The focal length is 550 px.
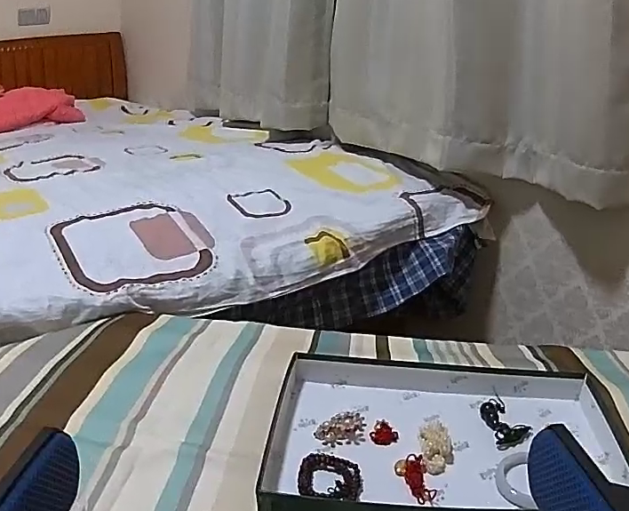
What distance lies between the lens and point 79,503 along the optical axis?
1.271ft

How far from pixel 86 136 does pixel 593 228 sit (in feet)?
5.01

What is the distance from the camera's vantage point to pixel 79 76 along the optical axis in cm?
251.0

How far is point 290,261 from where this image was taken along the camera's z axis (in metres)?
0.95

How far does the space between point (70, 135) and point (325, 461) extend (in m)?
1.63

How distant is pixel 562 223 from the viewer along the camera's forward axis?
111.3 cm

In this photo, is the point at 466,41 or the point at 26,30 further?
the point at 26,30

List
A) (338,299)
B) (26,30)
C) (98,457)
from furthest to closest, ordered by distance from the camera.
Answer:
(26,30), (338,299), (98,457)

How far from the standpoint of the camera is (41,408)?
19.61 inches

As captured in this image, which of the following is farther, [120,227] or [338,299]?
[338,299]

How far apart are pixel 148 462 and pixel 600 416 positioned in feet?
1.47

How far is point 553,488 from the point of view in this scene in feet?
0.32

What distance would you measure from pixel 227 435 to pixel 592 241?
91.2cm

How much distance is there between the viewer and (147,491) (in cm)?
41.2

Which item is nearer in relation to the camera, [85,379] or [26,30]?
[85,379]

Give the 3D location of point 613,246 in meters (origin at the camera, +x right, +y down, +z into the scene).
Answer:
(0.628, -0.024, 1.030)

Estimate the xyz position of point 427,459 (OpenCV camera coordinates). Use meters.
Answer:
(0.104, 0.185, 0.467)

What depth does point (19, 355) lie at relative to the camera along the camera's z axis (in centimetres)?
58.9

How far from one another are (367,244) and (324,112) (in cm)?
65.1

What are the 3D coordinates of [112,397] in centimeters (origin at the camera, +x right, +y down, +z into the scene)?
(-21.0, 14.7, 53.0)

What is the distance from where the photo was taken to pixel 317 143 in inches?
60.36

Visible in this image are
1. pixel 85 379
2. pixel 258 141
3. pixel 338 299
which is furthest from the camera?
pixel 258 141

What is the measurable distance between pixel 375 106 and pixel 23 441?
1.15 m
